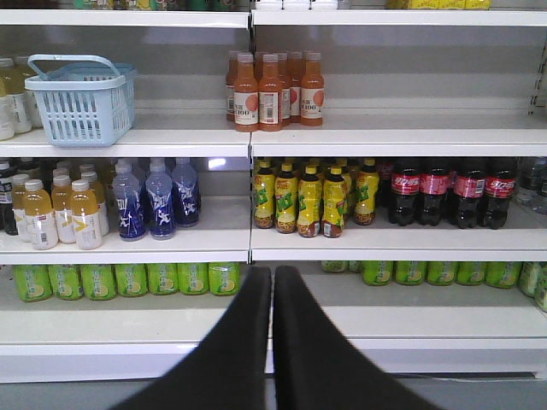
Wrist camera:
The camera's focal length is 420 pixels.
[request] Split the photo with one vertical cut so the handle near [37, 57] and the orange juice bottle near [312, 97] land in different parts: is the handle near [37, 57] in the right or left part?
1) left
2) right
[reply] 1
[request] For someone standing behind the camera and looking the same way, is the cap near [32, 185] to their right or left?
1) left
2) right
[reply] 1
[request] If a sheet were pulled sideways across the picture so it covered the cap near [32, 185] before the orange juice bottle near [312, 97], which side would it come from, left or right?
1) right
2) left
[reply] 2
